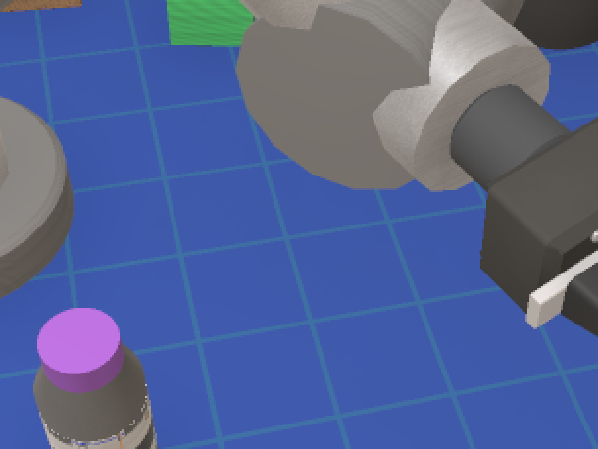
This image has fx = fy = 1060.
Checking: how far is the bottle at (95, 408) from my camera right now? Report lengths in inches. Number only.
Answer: 16
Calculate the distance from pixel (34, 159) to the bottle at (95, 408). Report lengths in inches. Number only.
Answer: 7
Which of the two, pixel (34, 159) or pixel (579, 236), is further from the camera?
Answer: pixel (34, 159)
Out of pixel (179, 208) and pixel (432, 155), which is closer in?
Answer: pixel (432, 155)
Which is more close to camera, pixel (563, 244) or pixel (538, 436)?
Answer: pixel (563, 244)
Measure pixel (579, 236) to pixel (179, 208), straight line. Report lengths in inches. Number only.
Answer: 10
